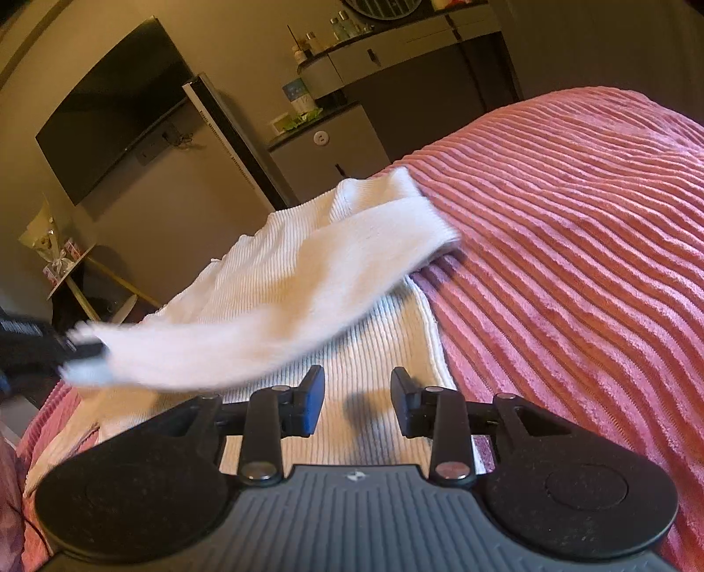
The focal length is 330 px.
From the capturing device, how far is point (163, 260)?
168.7cm

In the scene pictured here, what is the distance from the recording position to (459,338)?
0.583 ft

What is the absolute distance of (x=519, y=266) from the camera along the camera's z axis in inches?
7.39

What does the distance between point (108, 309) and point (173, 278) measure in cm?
50.1

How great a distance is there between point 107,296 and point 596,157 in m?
2.308

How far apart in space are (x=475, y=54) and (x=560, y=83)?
523mm

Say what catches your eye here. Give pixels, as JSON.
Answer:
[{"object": "sleeve", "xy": [247, 335]}]

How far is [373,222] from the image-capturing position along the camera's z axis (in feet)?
0.720

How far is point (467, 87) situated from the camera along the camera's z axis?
1.403m

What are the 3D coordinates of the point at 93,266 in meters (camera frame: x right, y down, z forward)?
(-1.624, -0.209, 1.508)

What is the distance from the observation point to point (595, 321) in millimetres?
137

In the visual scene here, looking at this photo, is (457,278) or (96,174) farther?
(96,174)

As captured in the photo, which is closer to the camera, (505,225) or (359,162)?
(505,225)

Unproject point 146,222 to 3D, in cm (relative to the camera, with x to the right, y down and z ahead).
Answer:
(-120.3, -44.4, 153.7)

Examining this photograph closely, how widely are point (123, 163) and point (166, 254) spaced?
61.3cm

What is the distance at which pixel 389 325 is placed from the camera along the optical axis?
0.669 feet

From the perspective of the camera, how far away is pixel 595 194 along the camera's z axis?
0.188m

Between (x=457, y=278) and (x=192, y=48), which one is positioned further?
(x=192, y=48)
